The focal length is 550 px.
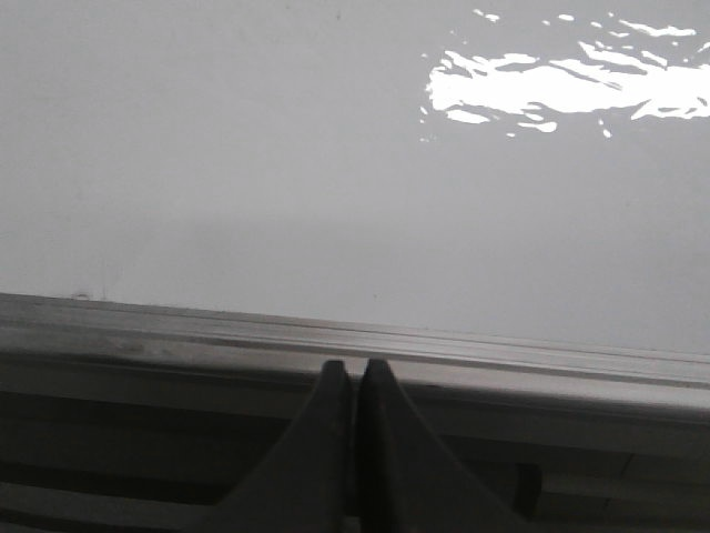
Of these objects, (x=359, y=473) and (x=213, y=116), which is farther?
(x=213, y=116)

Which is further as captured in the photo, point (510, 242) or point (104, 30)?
point (104, 30)

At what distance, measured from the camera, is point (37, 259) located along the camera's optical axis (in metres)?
0.199

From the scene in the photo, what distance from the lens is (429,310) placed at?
0.189 meters

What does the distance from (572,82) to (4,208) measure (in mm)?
211

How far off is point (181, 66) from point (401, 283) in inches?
4.57

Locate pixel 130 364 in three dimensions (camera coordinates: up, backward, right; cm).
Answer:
(-3.9, -17.9, -7.3)

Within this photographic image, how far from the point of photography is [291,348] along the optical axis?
0.181 meters

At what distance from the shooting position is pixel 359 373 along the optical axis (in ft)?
0.343

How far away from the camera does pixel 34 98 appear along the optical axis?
20.9 cm

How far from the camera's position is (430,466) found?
0.247 feet

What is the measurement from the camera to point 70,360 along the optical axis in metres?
0.180

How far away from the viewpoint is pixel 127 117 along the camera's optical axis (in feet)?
0.675

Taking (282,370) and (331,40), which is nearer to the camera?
(282,370)

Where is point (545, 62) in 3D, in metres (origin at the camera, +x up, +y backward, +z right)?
(0.066, -0.200, 0.069)

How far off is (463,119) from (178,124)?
10.5 cm

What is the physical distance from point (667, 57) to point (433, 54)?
83 millimetres

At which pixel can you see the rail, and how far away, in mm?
[355, 345], 184 mm
